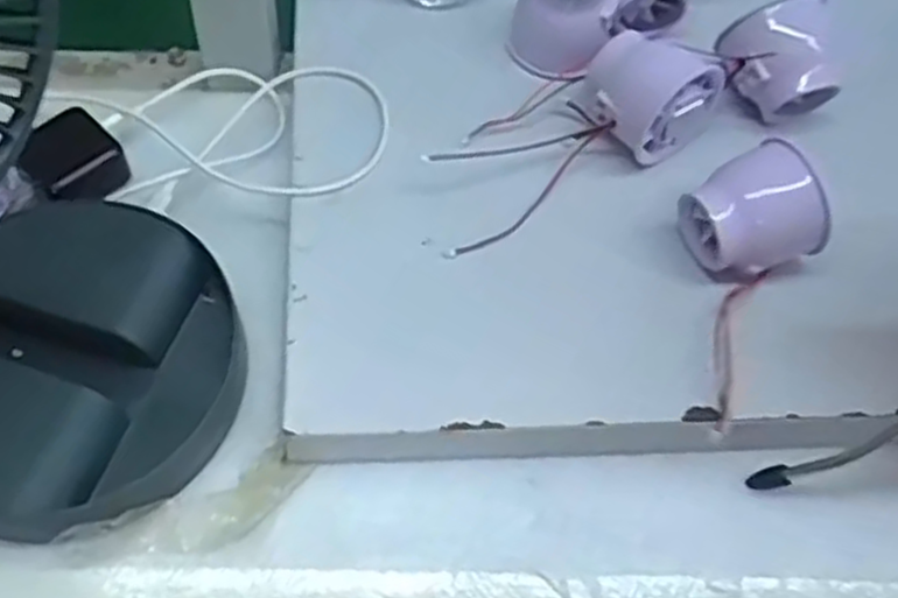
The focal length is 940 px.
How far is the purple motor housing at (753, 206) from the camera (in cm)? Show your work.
Edge pixels: (690, 254), (819, 179)
Actual size ≈ 7.1 cm
Size in the image = sqrt((819 - 690)^2 + (254 - 179)^2) = 149 px
Depth = focal length * actual size / size in the image = 940 * 7.1 / 149 = 44.8 cm
